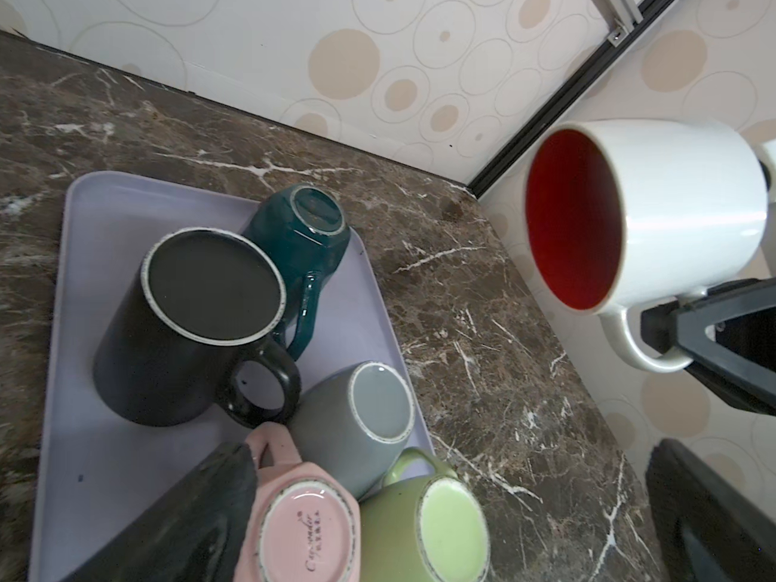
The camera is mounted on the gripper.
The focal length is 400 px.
Q1. If the arm drove the camera straight at either of the white mug at (646,195) or the green mug at (423,518) at the same speed, which would leave less time to stop before impact?
a: the white mug b: the green mug
A1. a: the white mug

Q2. Tallying items from right to left across the image, does the pink mug at (300,556) get tallied before the green mug at (423,518)?
a: yes b: no
A2. b: no

Q3. With x counting up from the image's left edge, would assigning the pink mug at (300,556)'s x to the white mug at (646,195) by mistake give an x that is too large or too small?
a: too large b: too small
A3. b: too small

Q4. Would nudging the white mug at (646,195) a little to the right in the camera's view make the gap between the white mug at (646,195) and the gripper smaller or larger?
a: smaller b: larger
A4. b: larger

